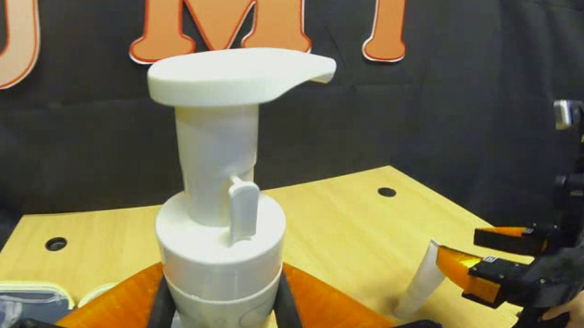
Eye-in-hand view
Give an estimate of the distance between the spot at pixel [314, 193] and the spot at pixel [64, 7]. [cm]
75.0 centimetres
In this image, is the spot at pixel [389, 3] over 43 centimetres away from the camera?
yep
What's the z-distance of the spot at pixel [69, 11] from the camera (cm)?
34.2 centimetres
